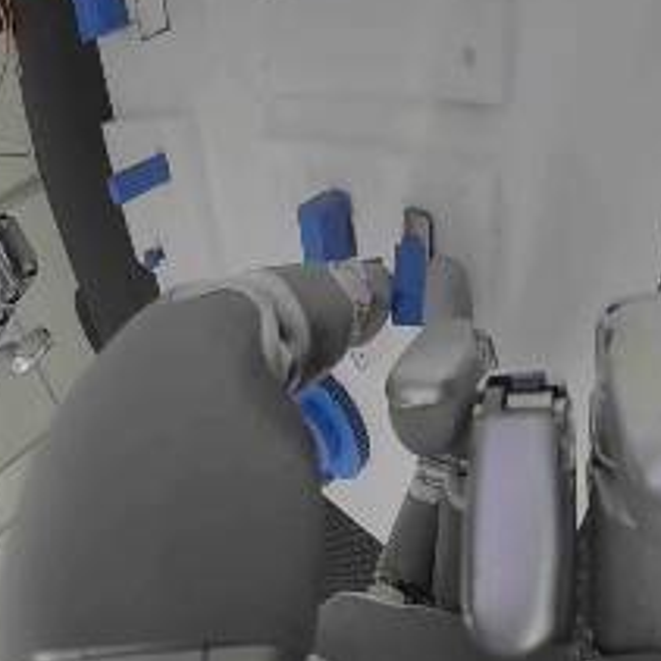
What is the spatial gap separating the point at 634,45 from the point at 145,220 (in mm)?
315

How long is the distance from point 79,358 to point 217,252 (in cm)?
199.7

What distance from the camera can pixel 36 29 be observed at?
48.4cm

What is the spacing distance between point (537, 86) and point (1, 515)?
9.281 ft

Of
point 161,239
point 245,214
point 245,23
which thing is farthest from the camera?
point 161,239

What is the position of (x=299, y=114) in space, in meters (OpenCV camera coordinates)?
(-0.013, -0.069, 0.164)

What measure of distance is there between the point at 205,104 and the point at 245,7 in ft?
0.20

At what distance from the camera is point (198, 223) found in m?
0.25

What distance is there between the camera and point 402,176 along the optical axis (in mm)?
136

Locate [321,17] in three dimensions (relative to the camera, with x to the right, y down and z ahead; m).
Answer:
(-0.004, -0.085, 0.132)

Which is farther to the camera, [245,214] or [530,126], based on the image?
[245,214]

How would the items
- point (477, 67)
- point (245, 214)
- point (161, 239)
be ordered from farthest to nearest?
point (161, 239) → point (245, 214) → point (477, 67)

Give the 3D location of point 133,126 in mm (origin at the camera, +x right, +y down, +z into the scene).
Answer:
(-135, -112, 266)

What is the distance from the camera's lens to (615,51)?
8.1 centimetres

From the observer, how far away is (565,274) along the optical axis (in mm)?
113

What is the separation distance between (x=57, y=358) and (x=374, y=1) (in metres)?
2.14

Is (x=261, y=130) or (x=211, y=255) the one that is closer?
(x=261, y=130)

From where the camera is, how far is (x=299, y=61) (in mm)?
147

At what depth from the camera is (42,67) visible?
0.51m

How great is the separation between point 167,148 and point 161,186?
3.1 centimetres

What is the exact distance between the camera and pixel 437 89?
0.374ft

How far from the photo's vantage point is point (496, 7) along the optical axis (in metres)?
0.09
